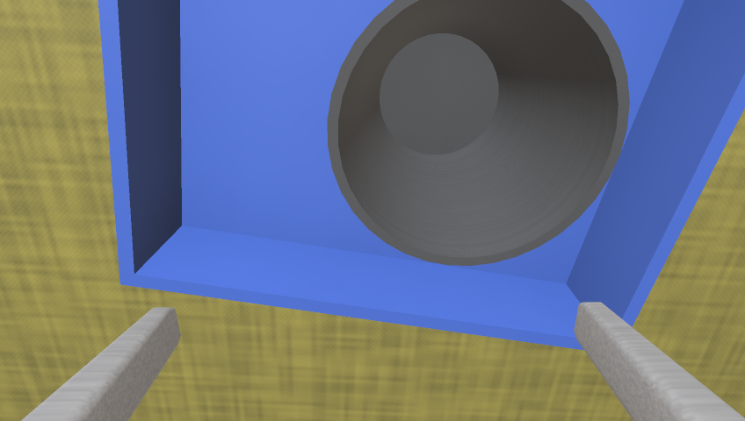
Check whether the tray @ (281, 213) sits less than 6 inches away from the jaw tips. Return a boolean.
True
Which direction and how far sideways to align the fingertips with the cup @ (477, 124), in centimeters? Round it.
5 centimeters to the right
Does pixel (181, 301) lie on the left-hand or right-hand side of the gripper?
Left
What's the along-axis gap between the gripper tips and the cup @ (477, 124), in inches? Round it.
4 inches
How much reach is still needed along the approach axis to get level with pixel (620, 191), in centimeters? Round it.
9 centimeters
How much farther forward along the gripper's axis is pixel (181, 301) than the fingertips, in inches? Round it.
4 inches
